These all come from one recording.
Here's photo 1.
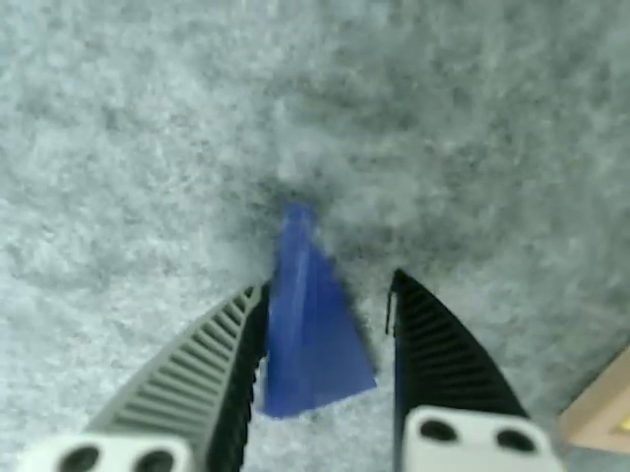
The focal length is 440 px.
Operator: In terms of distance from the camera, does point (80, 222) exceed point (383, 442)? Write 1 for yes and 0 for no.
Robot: 0
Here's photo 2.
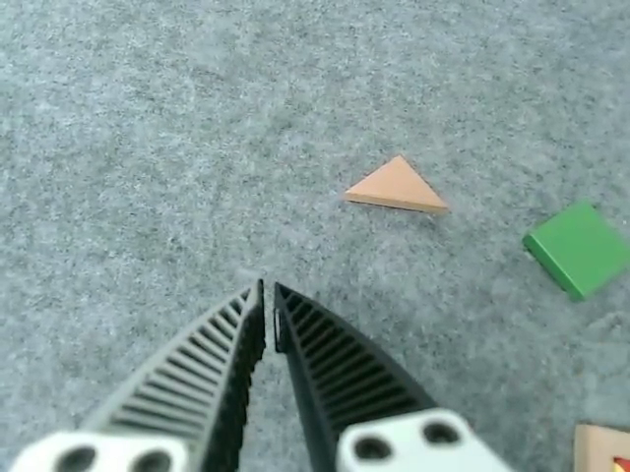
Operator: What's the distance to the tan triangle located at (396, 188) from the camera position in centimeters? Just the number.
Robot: 19.4
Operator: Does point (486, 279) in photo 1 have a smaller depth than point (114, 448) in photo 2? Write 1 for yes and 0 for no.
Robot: 0
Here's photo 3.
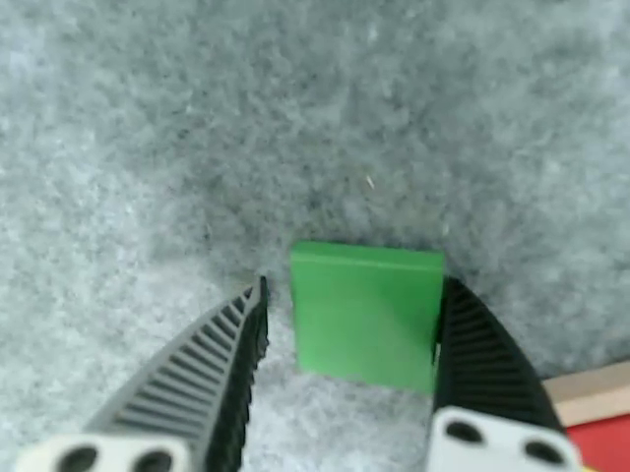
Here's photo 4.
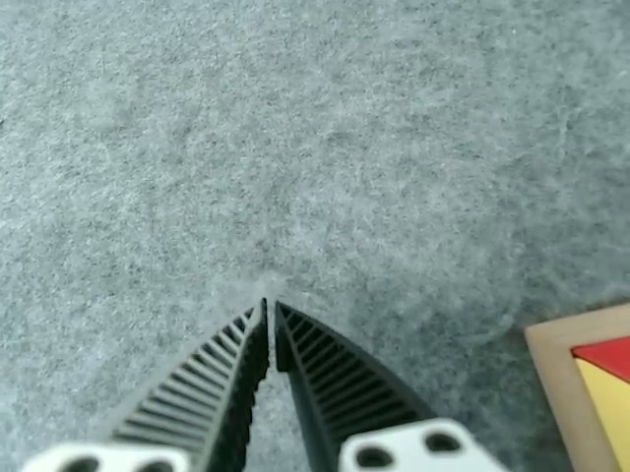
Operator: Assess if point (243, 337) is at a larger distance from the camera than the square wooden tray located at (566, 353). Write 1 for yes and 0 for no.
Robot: 0
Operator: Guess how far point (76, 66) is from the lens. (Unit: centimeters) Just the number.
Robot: 26.0
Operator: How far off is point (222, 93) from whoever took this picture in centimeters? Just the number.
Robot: 21.9
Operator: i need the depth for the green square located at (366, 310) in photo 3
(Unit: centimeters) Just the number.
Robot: 10.8
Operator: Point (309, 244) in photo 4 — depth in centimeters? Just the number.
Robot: 17.4
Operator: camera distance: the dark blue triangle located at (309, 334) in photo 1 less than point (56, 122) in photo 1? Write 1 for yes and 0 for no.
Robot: 0
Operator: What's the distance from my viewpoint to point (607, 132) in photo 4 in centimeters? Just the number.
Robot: 15.6
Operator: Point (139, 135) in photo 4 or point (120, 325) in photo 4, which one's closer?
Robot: point (120, 325) in photo 4
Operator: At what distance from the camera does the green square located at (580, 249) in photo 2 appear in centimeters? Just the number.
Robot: 18.3
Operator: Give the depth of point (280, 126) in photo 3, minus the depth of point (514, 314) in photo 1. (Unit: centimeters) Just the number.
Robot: -2.5
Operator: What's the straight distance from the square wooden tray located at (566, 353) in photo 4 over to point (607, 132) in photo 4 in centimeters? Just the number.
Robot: 8.1
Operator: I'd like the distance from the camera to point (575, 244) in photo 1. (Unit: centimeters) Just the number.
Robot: 10.9
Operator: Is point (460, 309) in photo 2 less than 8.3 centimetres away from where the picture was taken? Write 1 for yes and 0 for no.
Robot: 0
